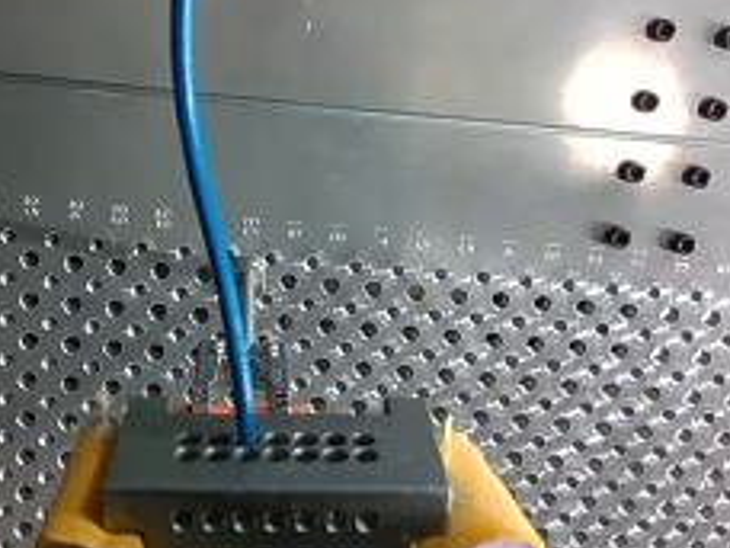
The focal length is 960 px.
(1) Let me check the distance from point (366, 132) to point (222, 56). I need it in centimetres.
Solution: 7.1
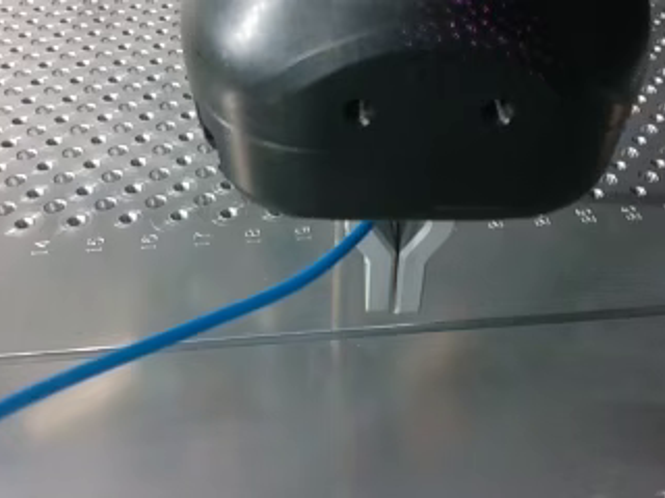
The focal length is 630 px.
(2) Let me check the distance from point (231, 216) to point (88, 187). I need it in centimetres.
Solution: 6.6
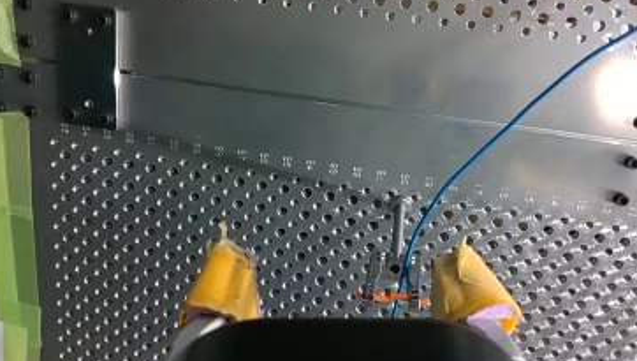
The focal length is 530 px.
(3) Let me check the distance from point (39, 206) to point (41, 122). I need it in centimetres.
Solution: 8.0
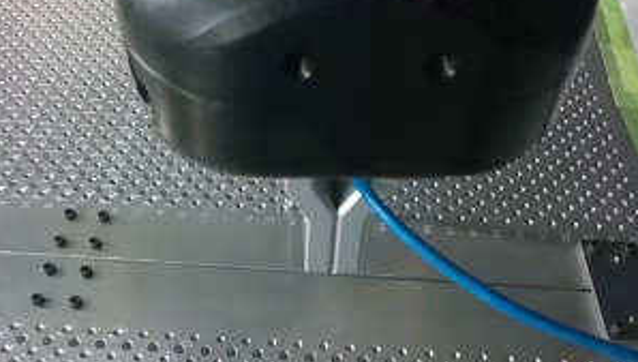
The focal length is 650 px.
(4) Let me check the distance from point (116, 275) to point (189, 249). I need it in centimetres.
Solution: 6.4
